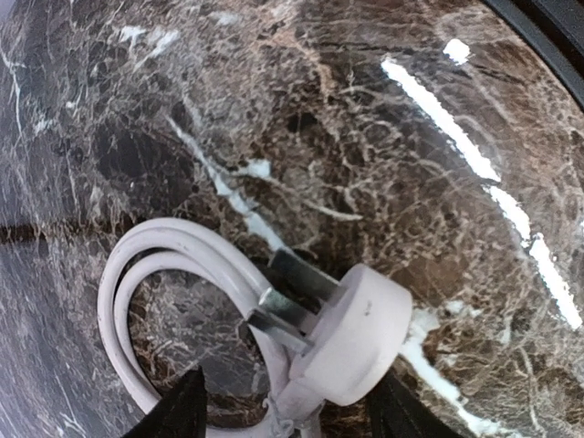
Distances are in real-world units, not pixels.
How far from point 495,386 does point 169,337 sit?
5.11 inches

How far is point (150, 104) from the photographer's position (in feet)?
0.40

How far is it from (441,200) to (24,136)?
0.25m

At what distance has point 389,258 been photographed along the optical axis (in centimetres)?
9.3

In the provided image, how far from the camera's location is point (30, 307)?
168 millimetres

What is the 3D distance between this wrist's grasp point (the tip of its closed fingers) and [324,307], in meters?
0.03

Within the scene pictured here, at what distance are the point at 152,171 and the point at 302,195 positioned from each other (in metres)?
0.06

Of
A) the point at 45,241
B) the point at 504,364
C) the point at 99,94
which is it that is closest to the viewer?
the point at 504,364

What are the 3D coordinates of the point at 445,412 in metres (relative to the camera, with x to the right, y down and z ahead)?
(0.058, 0.069, 0.087)

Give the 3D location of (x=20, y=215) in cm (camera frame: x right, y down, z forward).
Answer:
(-18.5, -0.3, 16.6)

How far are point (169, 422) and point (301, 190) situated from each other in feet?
0.26

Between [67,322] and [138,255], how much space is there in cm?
8.8

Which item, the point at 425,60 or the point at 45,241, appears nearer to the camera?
the point at 425,60

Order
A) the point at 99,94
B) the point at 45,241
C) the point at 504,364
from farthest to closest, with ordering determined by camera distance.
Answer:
1. the point at 45,241
2. the point at 99,94
3. the point at 504,364

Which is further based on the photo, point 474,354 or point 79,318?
point 79,318

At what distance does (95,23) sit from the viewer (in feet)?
0.44

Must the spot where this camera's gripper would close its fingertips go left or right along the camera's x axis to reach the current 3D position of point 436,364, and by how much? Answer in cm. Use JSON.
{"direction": "right", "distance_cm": 4.8}

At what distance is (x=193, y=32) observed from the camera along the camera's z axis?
0.11m

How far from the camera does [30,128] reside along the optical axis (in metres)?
0.16

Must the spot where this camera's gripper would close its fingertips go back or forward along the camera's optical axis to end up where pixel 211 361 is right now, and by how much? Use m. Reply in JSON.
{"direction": "forward", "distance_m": 0.024}

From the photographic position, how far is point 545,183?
7.5 cm

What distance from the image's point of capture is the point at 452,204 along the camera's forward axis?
3.37 inches

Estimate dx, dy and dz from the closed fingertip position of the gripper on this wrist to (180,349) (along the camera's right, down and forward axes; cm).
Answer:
(-4.7, 0.1, 2.9)

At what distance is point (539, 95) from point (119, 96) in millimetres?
171

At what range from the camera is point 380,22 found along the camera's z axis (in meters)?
0.09

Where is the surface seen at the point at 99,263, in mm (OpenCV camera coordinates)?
(-90, 21, 134)

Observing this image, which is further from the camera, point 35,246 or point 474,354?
point 35,246
